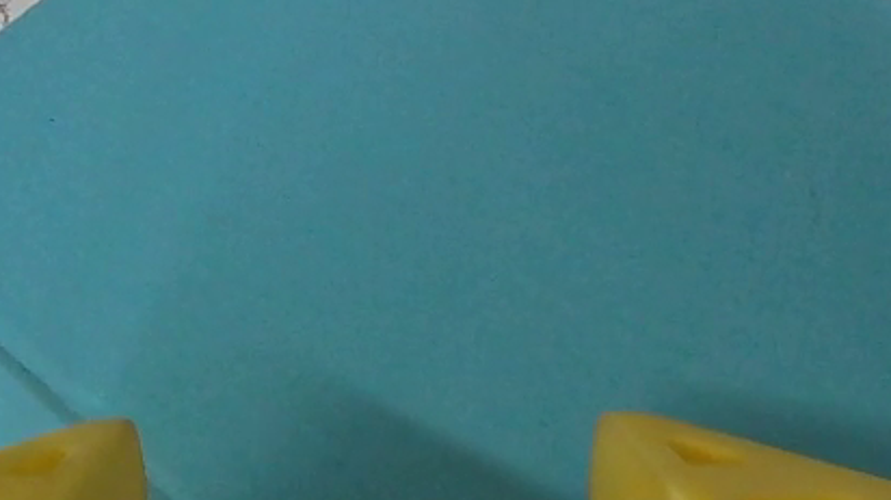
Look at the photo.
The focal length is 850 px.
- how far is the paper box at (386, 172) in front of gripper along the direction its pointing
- 0.048 m forward.
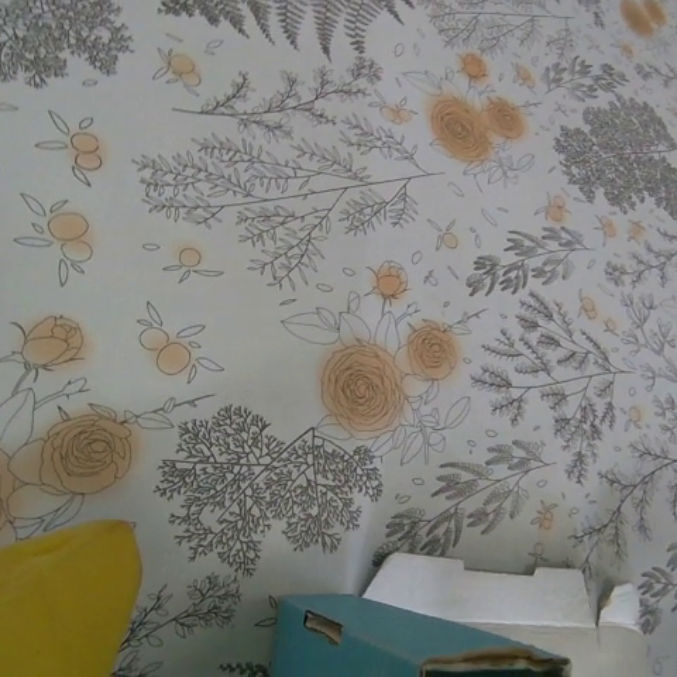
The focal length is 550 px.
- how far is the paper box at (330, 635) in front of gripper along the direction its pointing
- 0.027 m forward.
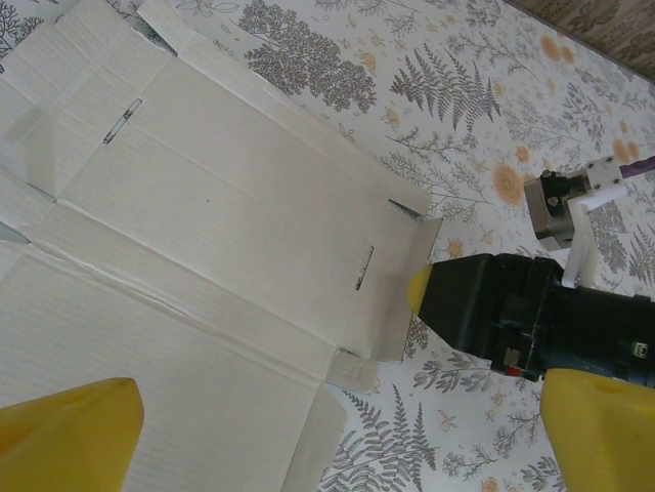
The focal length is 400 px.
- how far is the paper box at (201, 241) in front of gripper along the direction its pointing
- 0.163 m forward.
